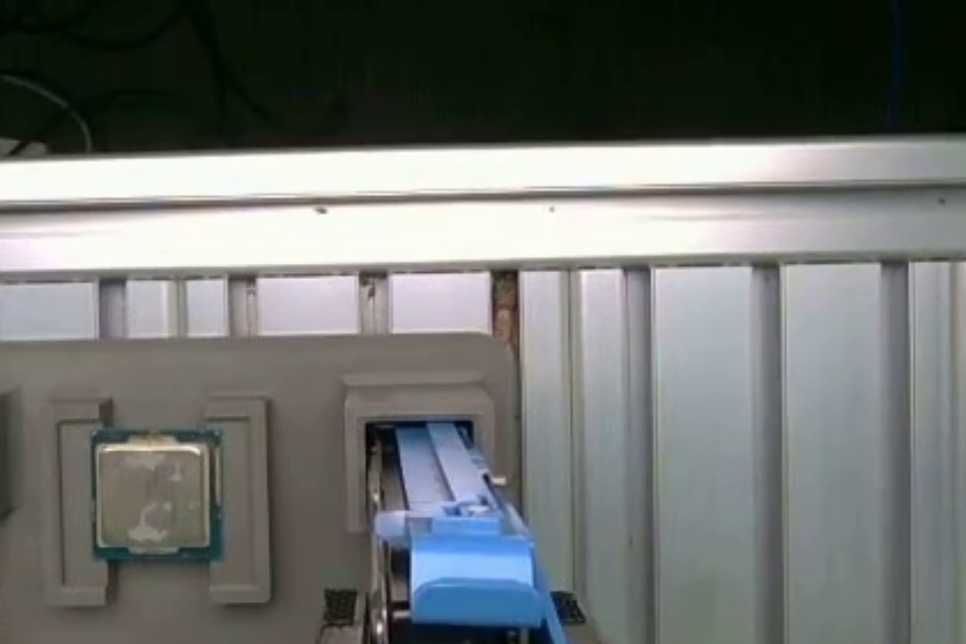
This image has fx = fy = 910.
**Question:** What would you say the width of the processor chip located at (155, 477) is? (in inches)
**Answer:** ~1.4 in.

